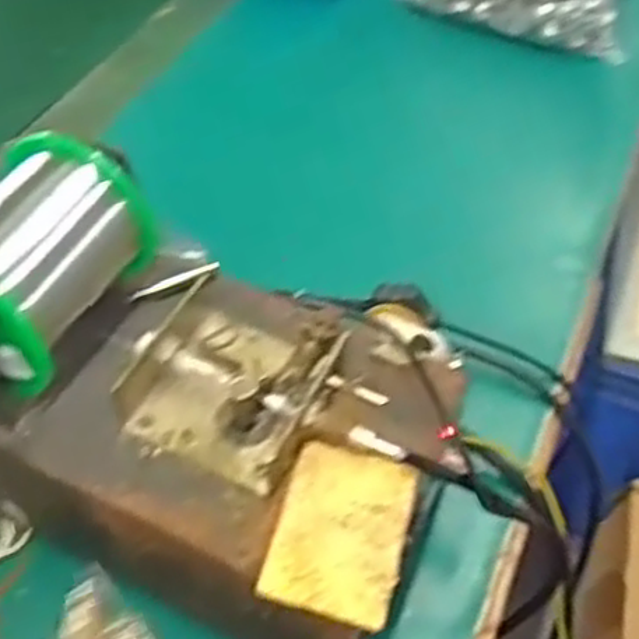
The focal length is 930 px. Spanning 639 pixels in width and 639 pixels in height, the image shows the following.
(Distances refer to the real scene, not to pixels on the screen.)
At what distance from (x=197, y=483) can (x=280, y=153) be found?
379 millimetres

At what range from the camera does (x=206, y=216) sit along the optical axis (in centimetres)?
67.9

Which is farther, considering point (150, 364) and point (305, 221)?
point (305, 221)

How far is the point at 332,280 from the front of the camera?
68.1cm

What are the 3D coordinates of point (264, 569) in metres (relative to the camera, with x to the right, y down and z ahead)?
(-0.018, 0.081, 0.314)

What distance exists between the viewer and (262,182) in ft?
2.215

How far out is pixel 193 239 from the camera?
678 mm

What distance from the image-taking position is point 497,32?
25.34 inches

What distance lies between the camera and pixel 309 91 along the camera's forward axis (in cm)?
65.6

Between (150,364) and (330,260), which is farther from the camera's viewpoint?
(330,260)

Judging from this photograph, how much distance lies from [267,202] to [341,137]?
7.2 centimetres

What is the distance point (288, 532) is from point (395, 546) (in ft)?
0.118

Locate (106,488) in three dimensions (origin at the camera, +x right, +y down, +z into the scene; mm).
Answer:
(-75, 59, 337)

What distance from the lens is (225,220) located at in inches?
26.76

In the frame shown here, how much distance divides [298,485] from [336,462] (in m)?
0.016

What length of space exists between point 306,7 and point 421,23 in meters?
0.085

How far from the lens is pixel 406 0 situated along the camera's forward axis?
66.8cm

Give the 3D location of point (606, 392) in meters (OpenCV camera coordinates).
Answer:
(0.296, 0.073, 0.970)

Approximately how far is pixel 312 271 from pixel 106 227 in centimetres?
34.4

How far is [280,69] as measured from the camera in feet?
2.153
